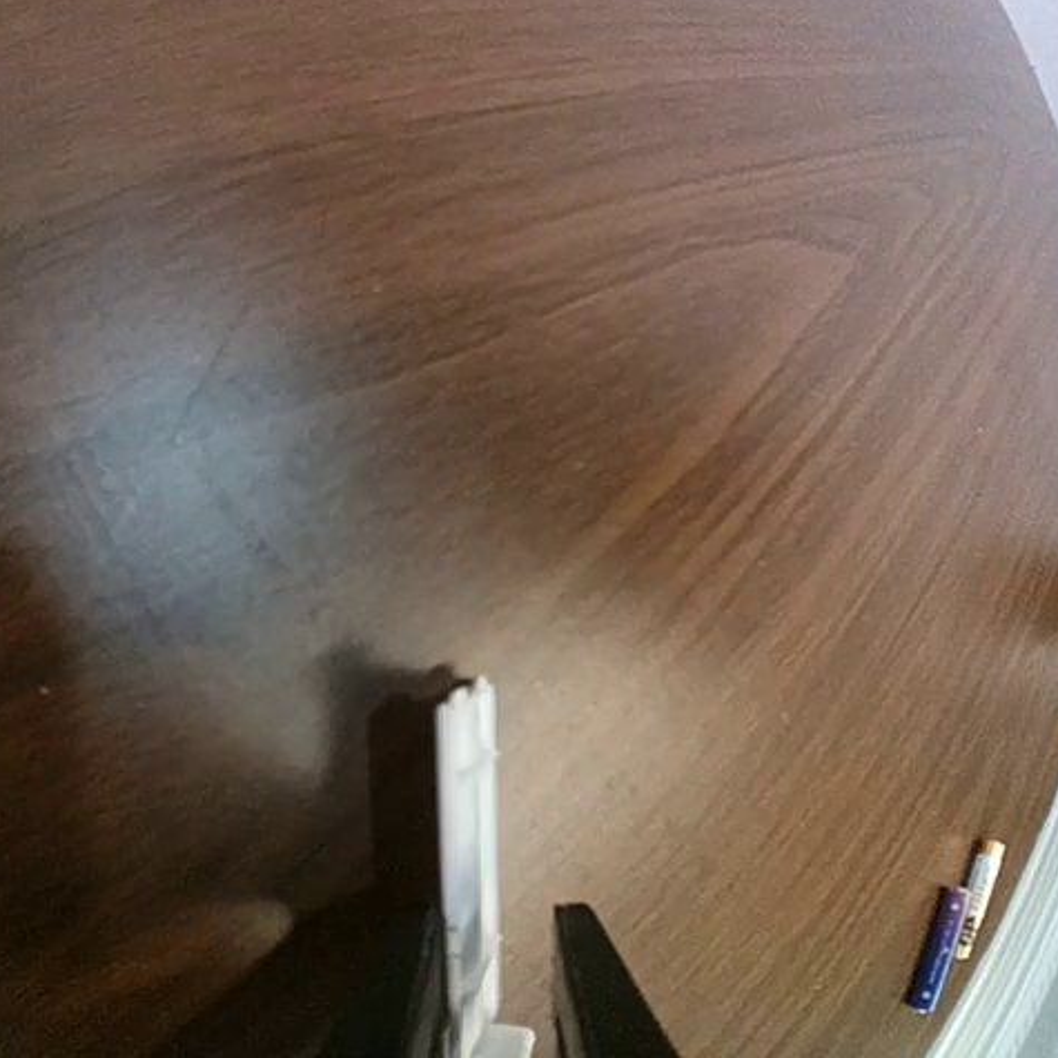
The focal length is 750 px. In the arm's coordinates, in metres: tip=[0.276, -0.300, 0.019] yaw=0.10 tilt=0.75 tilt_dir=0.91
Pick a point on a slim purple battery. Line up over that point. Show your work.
Slim purple battery: at (934, 967)
Going straight down, the gripper lands at: (467, 913)
Offset right in the image ≈ 0.174 m
Offset up in the image ≈ -0.074 m
Image right, in the arm's axes = (cos(yaw), sin(yaw)) = (cos(0.10), sin(0.10)) = (0.995, 0.100)
Image up, in the arm's axes = (-sin(yaw), cos(yaw)) = (-0.100, 0.995)
Move = offset right * image right + offset up * image up = 0.174 * (0.995, 0.100) + (-0.074) * (-0.100, 0.995) = (0.181, -0.056) m
Goal = tip + move = (0.276, -0.300) + (0.181, -0.056) = (0.457, -0.356) m
Distance to move = sqrt(0.181^2 + (-0.056)^2) = 0.189 m
Lined up already (within 0.02 m)? 0.189 >= 0.02, so no
